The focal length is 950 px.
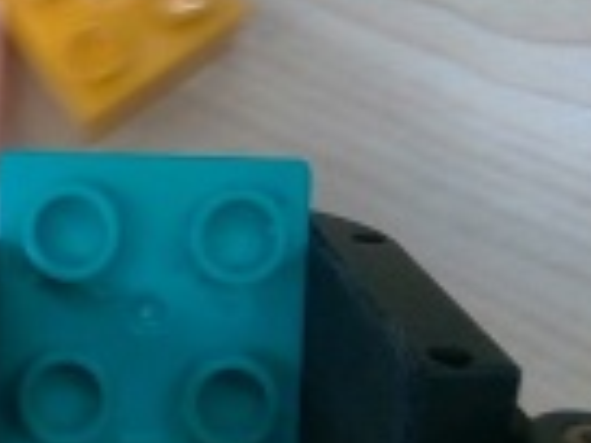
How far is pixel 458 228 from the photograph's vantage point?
0.575 ft

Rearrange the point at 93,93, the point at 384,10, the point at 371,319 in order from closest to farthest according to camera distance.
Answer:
the point at 371,319 < the point at 93,93 < the point at 384,10

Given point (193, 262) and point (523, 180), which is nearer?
point (193, 262)

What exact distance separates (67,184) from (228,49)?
0.249ft

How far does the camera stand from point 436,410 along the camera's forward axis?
7.9 cm

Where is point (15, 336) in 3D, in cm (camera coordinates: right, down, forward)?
(-3.1, 1.3, 10.1)

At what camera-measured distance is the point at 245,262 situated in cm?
10.5

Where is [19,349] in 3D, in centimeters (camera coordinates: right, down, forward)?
(-3.0, 1.4, 10.1)

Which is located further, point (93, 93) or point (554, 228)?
point (554, 228)

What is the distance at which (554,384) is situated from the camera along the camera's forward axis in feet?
0.572

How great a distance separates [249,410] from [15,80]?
0.088 m

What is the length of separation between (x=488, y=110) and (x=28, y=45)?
81 millimetres

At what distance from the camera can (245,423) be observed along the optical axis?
0.105 metres

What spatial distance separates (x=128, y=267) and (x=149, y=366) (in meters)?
0.011

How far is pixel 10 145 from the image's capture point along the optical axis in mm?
164

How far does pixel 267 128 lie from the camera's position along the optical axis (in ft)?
0.564

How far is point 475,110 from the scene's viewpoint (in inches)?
7.01
